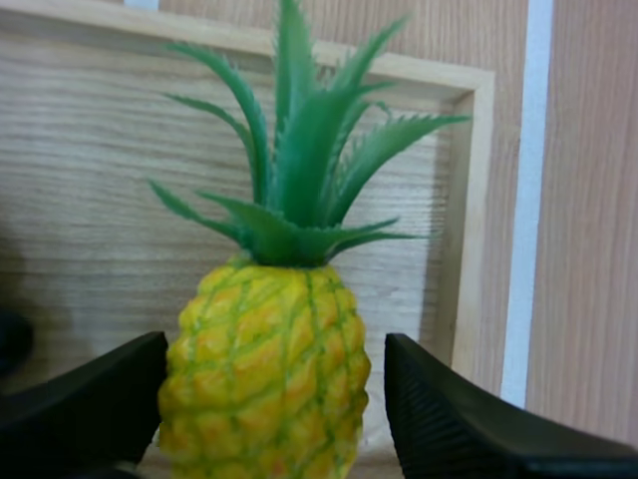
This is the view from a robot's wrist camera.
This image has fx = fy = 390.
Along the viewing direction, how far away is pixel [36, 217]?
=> The camera is 130 mm from pixel [36, 217].
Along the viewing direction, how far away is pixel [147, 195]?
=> The camera is 136 mm from pixel [147, 195].
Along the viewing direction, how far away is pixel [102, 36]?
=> The camera is 125 mm from pixel [102, 36].
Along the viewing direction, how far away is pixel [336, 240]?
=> The camera is 95 mm from pixel [336, 240].
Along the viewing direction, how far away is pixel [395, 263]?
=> The camera is 151 mm from pixel [395, 263].
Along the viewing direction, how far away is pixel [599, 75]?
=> The camera is 174 mm from pixel [599, 75].
